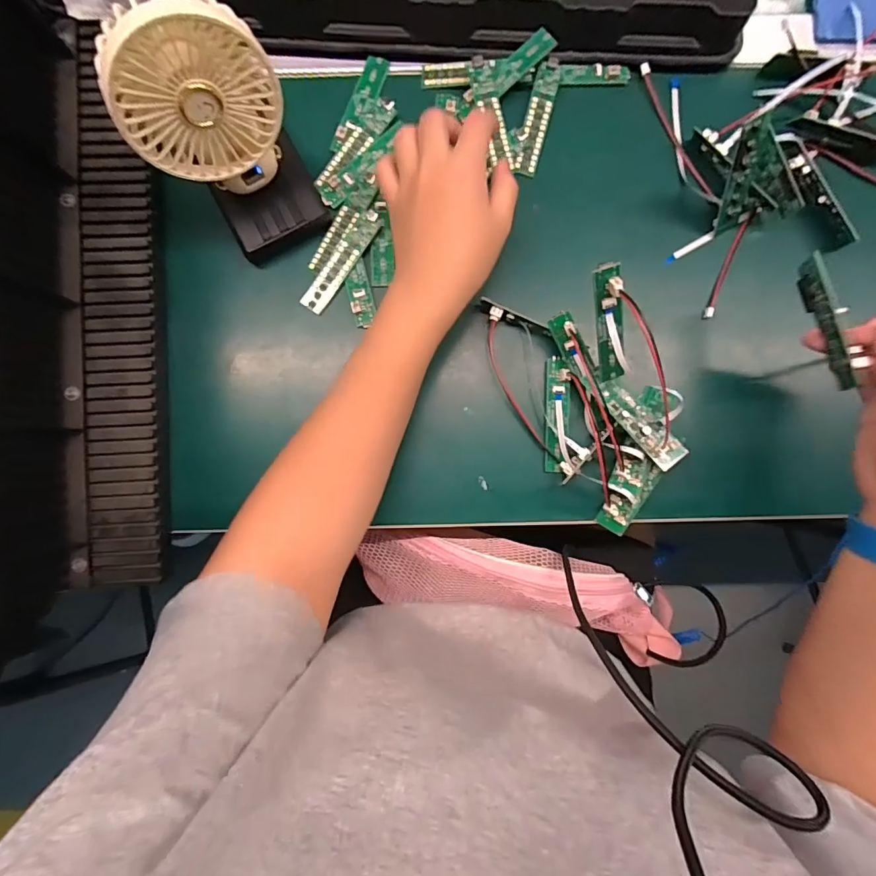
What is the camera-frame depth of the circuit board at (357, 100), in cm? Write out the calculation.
Edges: (376, 56), (336, 150)
True size parallel to the image plane ≈ 7.8 cm
Size in pixels = sqrt((376 - 336)^2 + (150 - 56)^2) = 102 px
Focal length ≈ 470 px
Depth = focal length * true size / size in pixels = 470 * 7.8 / 102 = 35.9 cm
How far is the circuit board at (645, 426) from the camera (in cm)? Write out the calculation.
Edges: (604, 382), (679, 462)
True size parallel to the image plane ≈ 7.4 cm
Size in pixels = sqrt((679 - 604)^2 + (462 - 382)^2) = 110 px
Depth = focal length * true size / size in pixels = 470 * 7.4 / 110 = 31.6 cm
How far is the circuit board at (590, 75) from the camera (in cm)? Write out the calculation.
Edges: (559, 76), (630, 75)
True size parallel to the image plane ≈ 5.4 cm
Size in pixels = sqrt((630 - 559)^2 + (76 - 75)^2) = 71 px
Depth = focal length * true size / size in pixels = 470 * 5.4 / 71 = 35.7 cm
